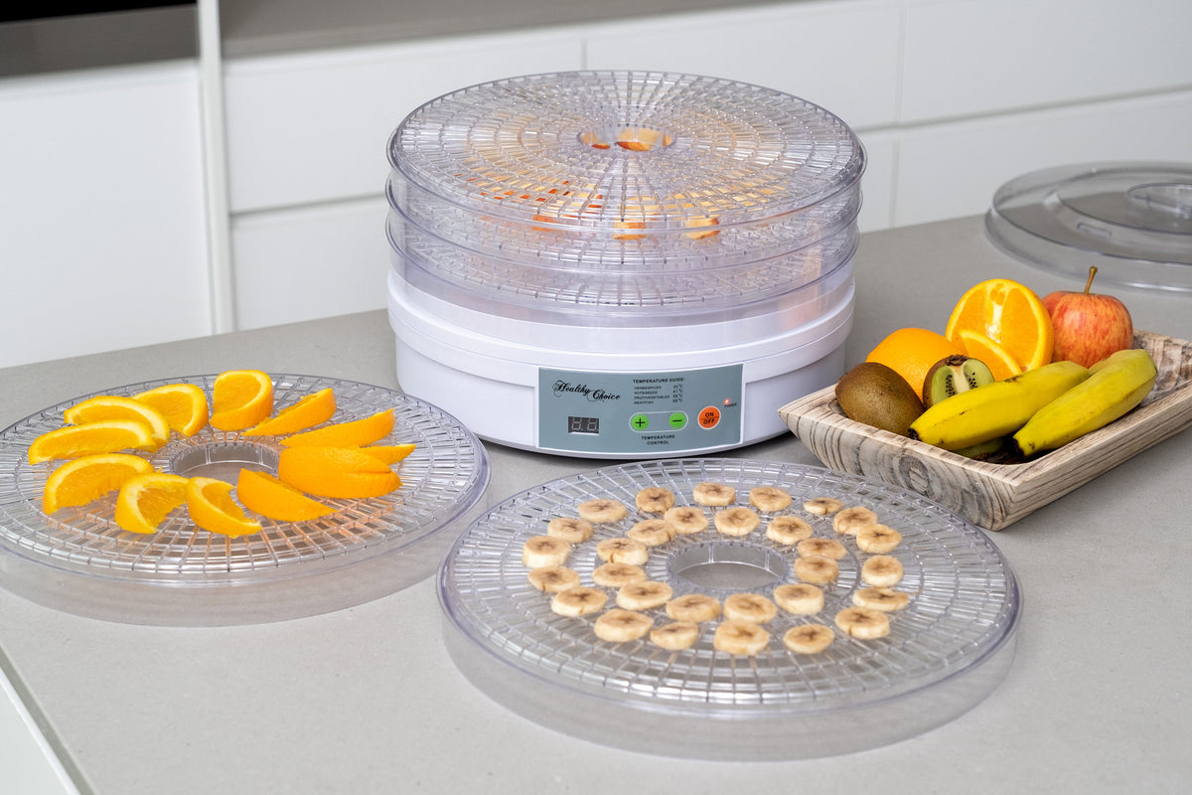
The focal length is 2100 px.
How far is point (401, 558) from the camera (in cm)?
134.7
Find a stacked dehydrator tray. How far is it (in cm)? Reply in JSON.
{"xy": [620, 257], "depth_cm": 141.6}
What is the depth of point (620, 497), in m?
1.380
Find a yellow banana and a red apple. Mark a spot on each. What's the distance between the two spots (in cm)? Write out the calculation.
Yellow banana: pixel (995, 406), depth ≈ 137.8 cm
Red apple: pixel (1087, 324), depth ≈ 151.2 cm
Gap across the image ≈ 10.9 cm
Depth gap = 151.2 − 137.8 = 13.4 cm
Distance = √(gap across the image² + depth gap²) = √(10.9² + 13.4²) = 17.3 cm
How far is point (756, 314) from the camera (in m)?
1.448
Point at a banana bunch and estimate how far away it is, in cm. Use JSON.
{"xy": [1041, 405], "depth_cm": 139.7}
